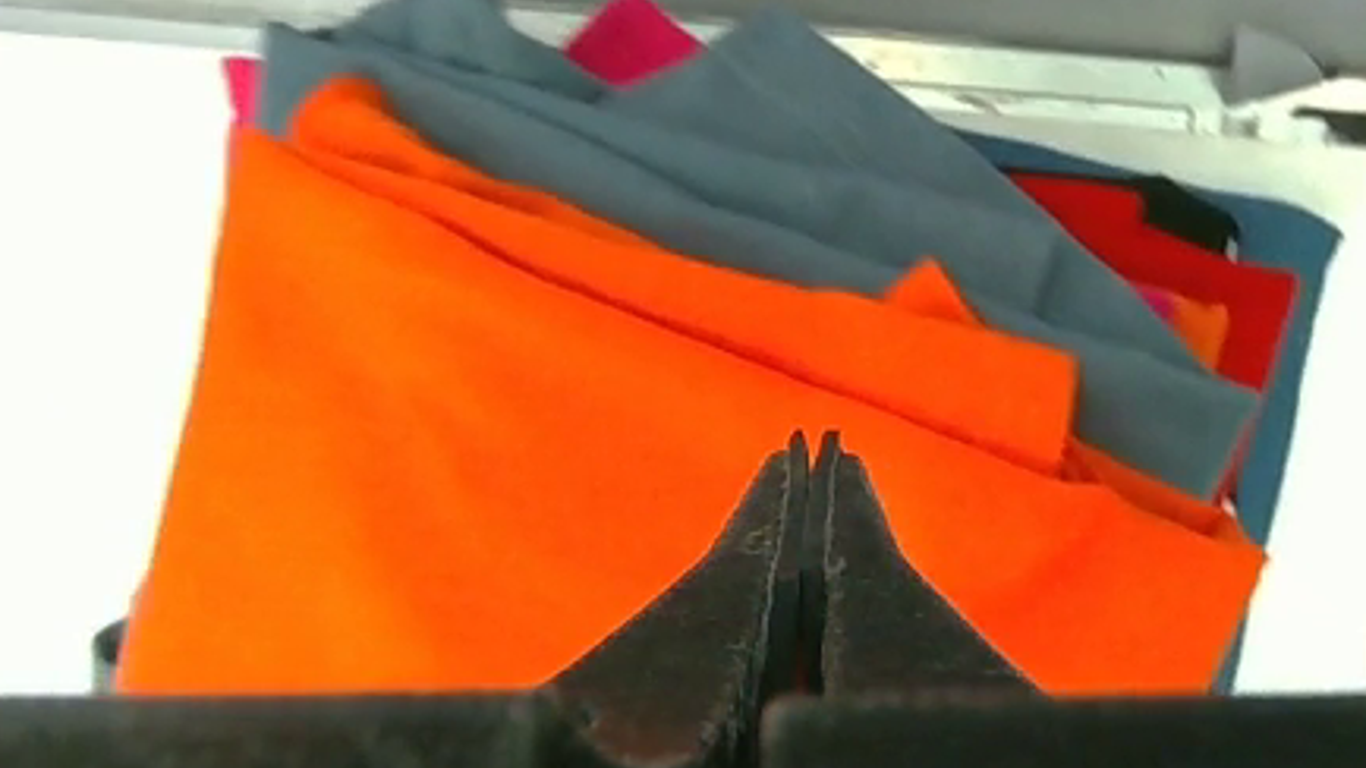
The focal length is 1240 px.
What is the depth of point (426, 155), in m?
0.25
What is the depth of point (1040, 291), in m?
0.24
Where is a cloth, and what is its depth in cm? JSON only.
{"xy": [766, 158], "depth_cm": 25.9}
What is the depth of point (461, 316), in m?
0.24
